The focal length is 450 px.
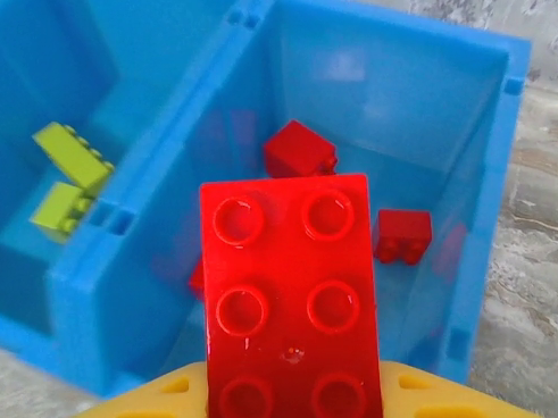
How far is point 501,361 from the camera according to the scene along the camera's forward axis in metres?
0.258

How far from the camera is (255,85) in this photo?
268mm

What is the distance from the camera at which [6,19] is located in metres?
0.273

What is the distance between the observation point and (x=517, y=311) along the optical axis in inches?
10.73

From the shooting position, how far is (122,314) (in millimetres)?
200

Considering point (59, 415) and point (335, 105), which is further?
point (335, 105)

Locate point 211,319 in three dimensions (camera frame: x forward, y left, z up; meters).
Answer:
(0.075, 0.011, -0.019)

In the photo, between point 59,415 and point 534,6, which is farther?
point 534,6

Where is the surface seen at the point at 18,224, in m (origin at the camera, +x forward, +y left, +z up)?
(0.317, 0.185, -0.011)

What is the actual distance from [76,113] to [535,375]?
1.202 feet

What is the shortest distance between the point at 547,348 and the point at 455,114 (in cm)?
15.3

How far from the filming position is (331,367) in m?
0.073

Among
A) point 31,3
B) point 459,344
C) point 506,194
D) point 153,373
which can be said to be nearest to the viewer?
point 459,344

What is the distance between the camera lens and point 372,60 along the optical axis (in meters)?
0.267

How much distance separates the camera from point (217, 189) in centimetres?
7.8

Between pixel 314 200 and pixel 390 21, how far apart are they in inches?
8.06

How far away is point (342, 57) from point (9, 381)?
0.926ft

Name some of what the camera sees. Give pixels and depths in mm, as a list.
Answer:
- long red brick [289, 320]: 74 mm
